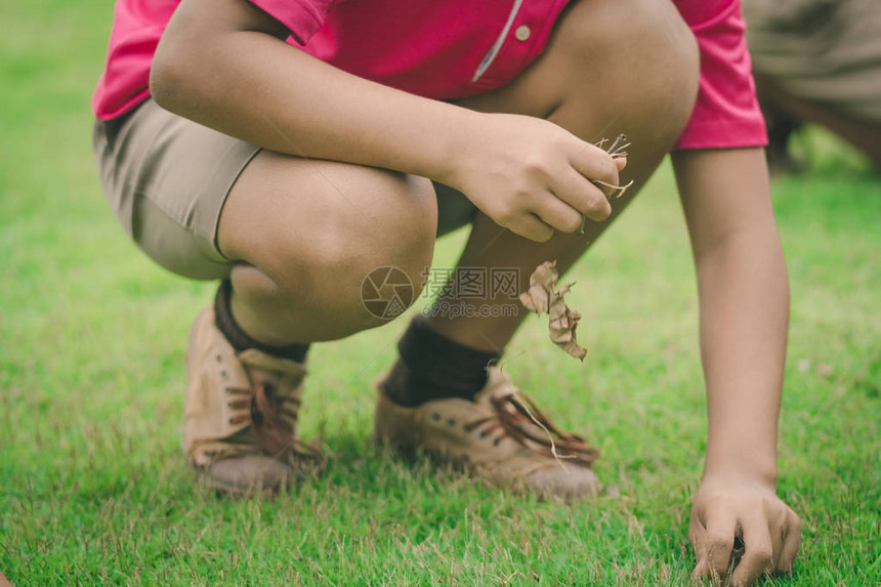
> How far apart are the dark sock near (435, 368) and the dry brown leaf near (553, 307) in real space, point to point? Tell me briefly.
Around 0.203 m.
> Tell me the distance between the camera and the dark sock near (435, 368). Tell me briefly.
Maybe 0.992 m.
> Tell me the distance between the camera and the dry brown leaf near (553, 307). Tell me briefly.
Somewhere near 0.807 m.
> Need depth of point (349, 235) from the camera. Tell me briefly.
Roughly 0.810 m from the viewpoint.
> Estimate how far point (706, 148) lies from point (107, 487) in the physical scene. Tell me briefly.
Just about 0.473 m.
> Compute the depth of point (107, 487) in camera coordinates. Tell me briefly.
0.951 m.
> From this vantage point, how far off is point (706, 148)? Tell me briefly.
0.908 m.
